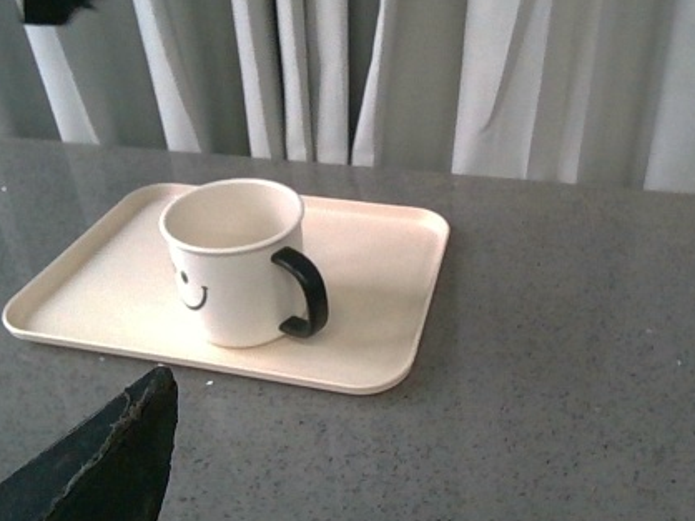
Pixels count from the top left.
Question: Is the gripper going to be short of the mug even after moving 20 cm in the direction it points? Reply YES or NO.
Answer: YES.

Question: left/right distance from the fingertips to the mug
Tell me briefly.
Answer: Maybe 10.3 cm left.

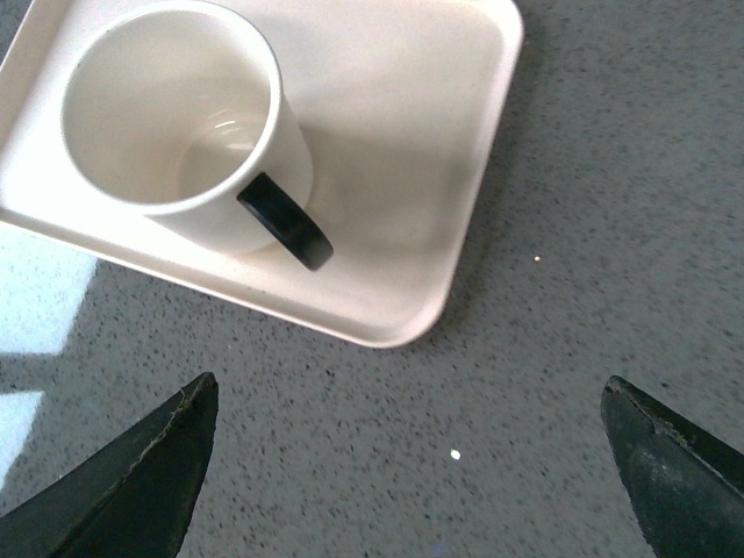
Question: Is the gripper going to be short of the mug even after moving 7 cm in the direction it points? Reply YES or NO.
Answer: YES.

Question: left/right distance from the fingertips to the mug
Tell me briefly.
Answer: Maybe 11.2 cm left.

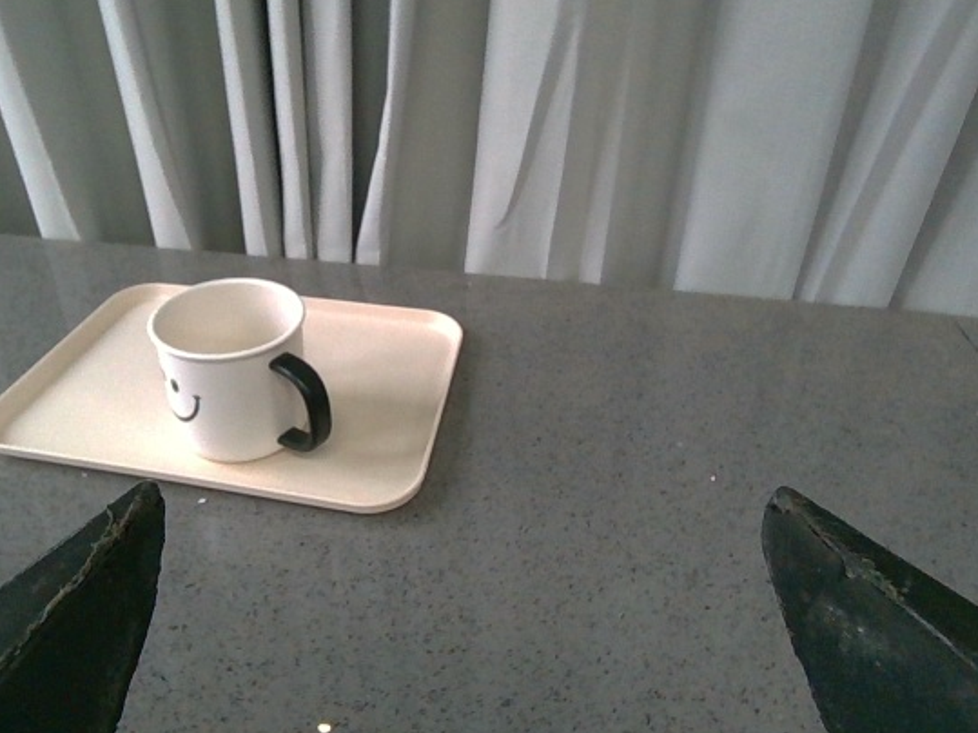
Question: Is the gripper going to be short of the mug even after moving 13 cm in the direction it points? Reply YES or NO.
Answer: YES.

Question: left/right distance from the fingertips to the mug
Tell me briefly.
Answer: Maybe 10.1 cm left.

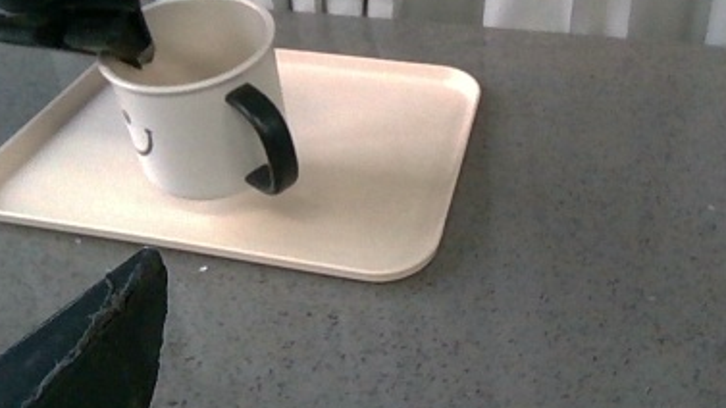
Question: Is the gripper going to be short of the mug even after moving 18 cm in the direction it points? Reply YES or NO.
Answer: YES.

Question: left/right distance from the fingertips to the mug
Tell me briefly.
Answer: Maybe 12.7 cm left.

